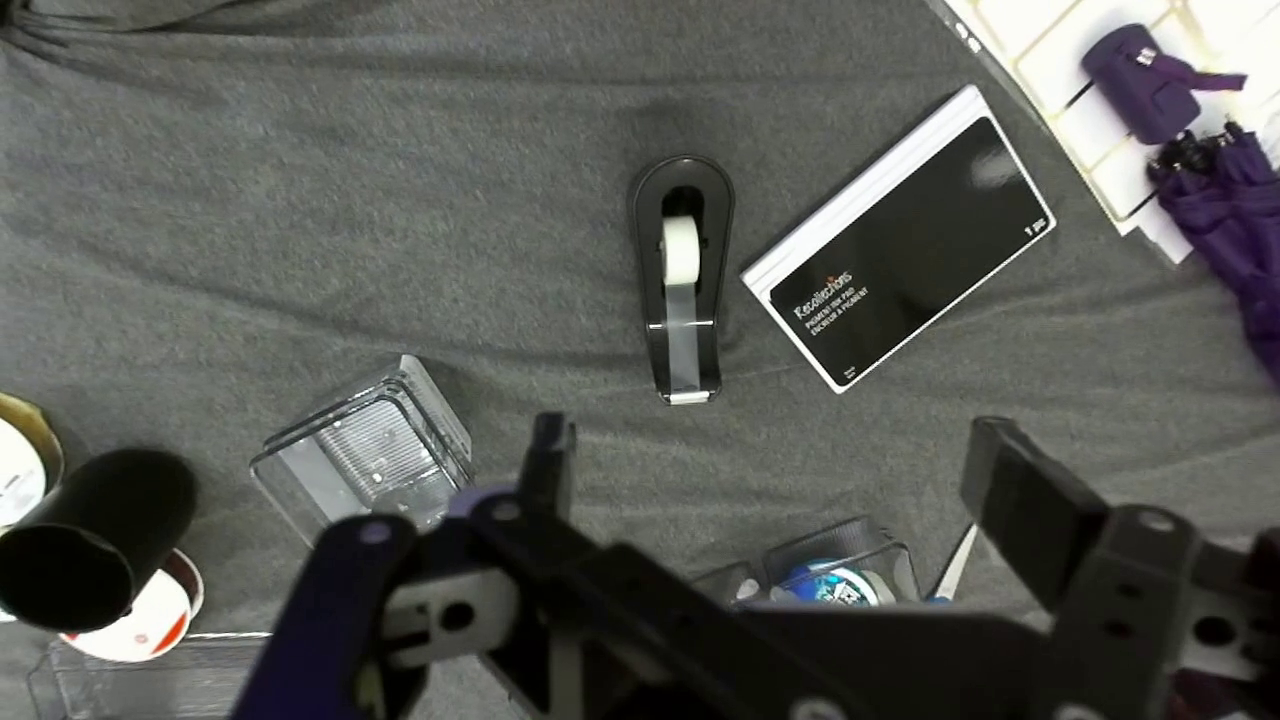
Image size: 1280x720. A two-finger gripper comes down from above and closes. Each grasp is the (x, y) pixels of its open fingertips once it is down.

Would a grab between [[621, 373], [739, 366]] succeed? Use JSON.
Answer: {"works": false, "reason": "off_balance"}

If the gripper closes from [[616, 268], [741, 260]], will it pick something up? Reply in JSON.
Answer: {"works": true}

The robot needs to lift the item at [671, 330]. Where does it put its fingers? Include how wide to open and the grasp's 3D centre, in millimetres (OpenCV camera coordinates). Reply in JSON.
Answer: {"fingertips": [[623, 279], [735, 271]], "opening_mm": 76, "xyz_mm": [27, -59, 491]}

